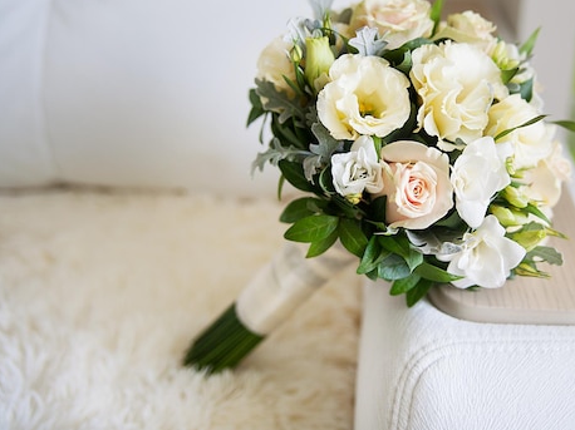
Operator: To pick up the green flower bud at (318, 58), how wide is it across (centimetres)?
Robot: 1.9 centimetres
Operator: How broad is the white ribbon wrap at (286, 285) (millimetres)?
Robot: 41 millimetres
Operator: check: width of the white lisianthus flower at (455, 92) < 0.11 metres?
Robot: yes
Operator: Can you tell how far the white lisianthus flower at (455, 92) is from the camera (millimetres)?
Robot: 683 millimetres
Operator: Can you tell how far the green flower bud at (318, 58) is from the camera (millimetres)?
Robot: 703 millimetres
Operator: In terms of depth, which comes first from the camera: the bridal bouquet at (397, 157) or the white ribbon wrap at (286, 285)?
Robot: the bridal bouquet
